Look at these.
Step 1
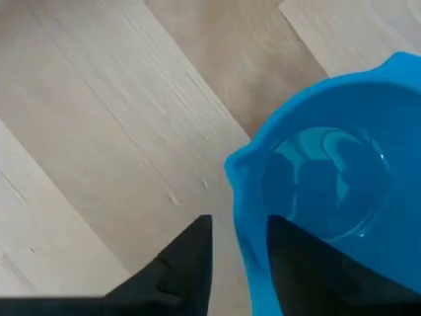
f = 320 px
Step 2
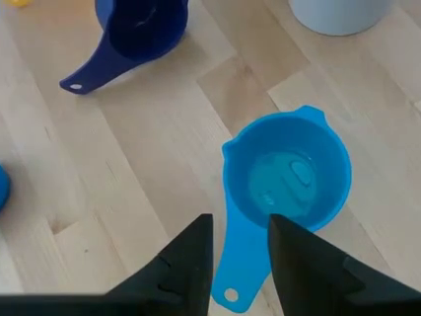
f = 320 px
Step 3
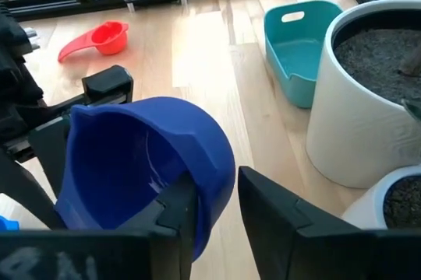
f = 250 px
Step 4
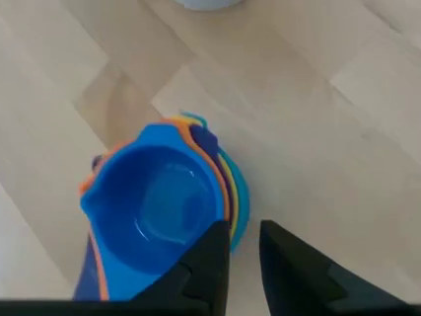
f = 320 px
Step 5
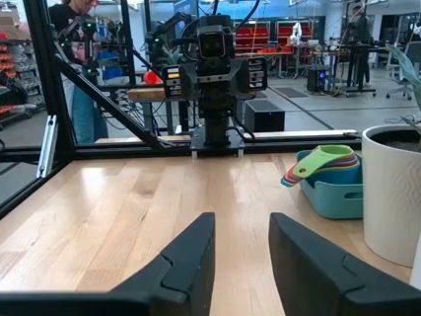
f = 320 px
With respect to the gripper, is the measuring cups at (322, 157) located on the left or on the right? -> right
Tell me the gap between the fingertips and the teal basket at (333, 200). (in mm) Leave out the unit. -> 378
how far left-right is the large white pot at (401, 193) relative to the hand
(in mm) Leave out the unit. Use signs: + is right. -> +187
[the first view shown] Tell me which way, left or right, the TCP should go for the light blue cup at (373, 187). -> right
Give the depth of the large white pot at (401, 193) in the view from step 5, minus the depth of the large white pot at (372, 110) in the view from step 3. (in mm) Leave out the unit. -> 166
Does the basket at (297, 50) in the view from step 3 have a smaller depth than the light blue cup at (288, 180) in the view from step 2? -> No
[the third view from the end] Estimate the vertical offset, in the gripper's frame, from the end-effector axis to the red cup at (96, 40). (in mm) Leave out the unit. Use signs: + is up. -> +63
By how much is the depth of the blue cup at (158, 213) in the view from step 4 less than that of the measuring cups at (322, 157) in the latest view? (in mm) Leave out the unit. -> 303
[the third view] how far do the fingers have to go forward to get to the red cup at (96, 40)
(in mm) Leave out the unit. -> 372
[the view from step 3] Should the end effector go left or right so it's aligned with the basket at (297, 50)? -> right
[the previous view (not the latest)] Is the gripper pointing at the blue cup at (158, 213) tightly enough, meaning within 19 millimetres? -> No
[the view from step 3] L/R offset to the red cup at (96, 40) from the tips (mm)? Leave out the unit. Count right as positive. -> -181
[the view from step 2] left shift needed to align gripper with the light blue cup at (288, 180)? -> No
